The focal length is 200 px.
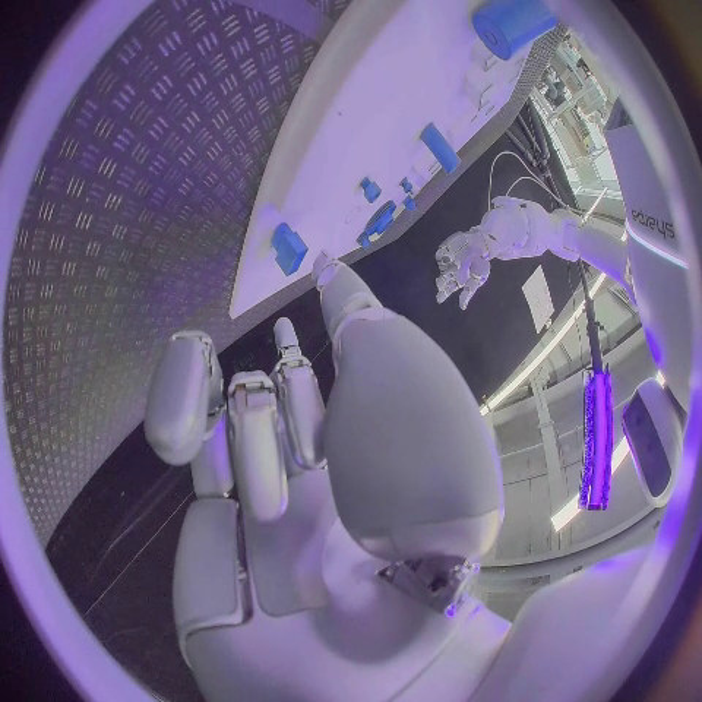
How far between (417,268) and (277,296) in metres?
0.965

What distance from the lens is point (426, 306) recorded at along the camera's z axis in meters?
1.070

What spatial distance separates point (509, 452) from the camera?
2.154 meters

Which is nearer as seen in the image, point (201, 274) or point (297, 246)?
point (201, 274)

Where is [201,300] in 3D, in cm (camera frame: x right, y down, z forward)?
(-10.5, -2.9, 11.9)

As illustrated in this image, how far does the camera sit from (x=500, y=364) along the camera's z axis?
105.9 cm

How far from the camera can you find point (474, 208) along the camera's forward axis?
2.089ft

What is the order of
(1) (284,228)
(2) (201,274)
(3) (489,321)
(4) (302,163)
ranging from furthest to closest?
(3) (489,321) → (1) (284,228) → (2) (201,274) → (4) (302,163)

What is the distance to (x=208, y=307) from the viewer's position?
0.134 m

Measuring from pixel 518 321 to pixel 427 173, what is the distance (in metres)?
1.189

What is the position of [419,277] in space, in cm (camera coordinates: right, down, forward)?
(41.7, -32.9, 103.2)

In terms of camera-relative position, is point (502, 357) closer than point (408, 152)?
No

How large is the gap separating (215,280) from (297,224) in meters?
0.073

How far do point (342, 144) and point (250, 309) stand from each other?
0.170m

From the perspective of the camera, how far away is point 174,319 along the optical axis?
10.6 cm

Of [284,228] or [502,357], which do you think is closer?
[284,228]

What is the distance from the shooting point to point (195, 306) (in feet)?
0.385

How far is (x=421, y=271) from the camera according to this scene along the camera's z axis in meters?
1.017

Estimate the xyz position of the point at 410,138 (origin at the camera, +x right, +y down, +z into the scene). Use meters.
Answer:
(0.052, -0.135, 0.117)

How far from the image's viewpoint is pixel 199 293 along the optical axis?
113mm

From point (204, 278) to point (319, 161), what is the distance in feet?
0.303

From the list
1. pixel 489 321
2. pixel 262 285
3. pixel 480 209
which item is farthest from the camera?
pixel 489 321

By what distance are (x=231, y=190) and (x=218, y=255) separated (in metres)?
0.039
